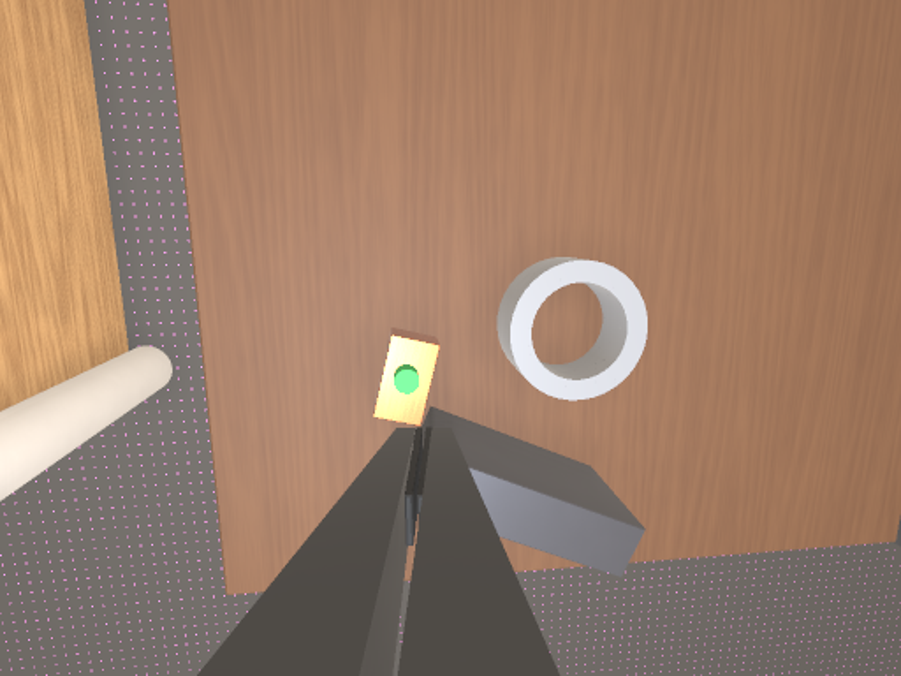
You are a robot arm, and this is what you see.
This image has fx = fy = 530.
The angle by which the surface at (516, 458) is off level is 90°.
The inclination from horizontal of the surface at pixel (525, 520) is 0°.
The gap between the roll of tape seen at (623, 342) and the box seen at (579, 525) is 54 mm.
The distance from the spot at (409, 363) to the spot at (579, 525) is 170 mm.
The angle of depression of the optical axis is 77°.
